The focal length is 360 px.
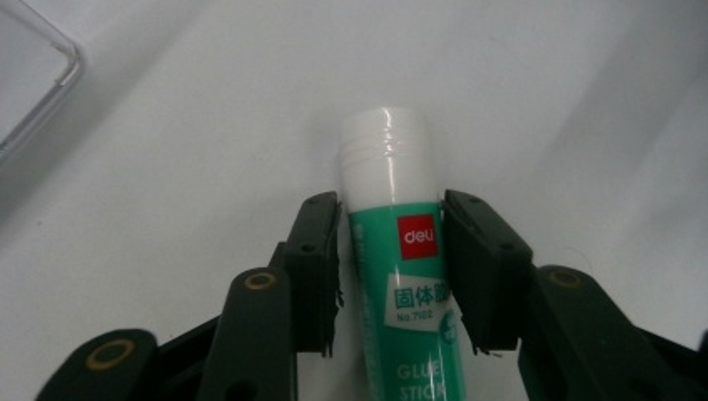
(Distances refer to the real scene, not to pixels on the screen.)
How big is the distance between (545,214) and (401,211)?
0.192 ft

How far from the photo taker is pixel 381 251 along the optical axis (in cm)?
8.4

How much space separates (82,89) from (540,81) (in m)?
0.15

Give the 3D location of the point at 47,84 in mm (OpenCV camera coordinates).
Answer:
(-95, -36, 112)

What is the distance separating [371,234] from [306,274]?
0.078ft

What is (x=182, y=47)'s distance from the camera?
117mm

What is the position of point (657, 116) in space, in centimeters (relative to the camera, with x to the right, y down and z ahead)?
(10.5, -2.9, 12.4)

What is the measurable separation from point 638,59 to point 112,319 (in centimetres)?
19.2

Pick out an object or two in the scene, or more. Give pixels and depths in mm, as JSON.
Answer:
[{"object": "green-and-white glue stick", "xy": [401, 276], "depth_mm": 79}]

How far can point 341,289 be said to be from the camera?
0.359 feet

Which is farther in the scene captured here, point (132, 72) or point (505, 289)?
point (132, 72)

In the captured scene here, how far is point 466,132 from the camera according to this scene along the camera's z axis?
0.391 feet

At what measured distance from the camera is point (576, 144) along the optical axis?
0.12m

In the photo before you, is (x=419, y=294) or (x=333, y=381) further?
(x=333, y=381)

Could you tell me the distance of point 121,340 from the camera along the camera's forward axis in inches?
2.30

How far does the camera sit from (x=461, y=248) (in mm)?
80

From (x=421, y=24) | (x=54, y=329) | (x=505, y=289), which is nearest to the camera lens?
(x=505, y=289)

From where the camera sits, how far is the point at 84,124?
0.11m
